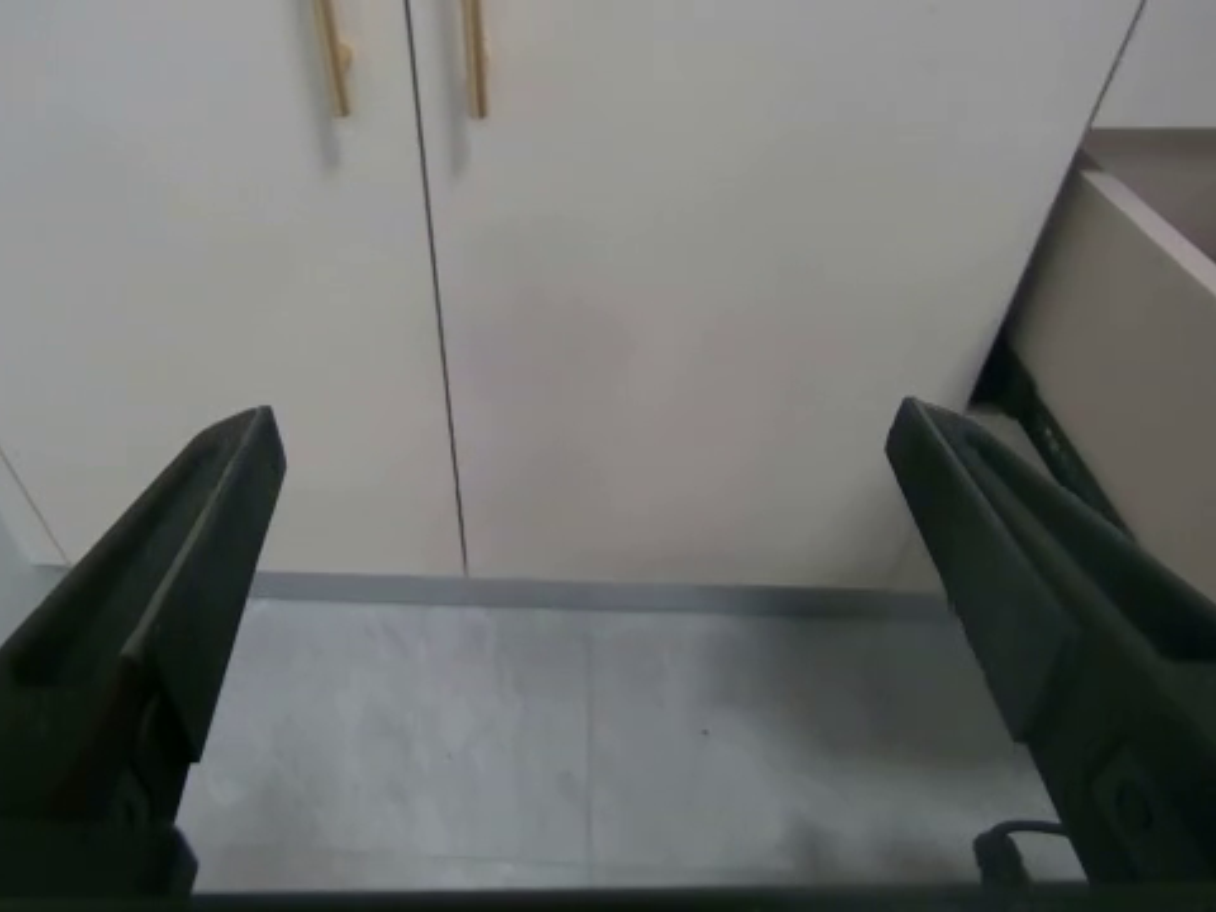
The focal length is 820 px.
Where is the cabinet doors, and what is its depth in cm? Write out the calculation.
Pixel: (480, 279)
Opposite edges: (442, 291), (1012, 291)
Size in pixels = 1012 - 442 = 570 px
Physical size: about 40.4 cm
Depth = focal length * physical size / size in pixels = 820 * 40.4 / 570 = 58.1 cm
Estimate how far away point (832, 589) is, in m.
0.809
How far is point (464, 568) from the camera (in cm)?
80.7
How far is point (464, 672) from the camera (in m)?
0.859
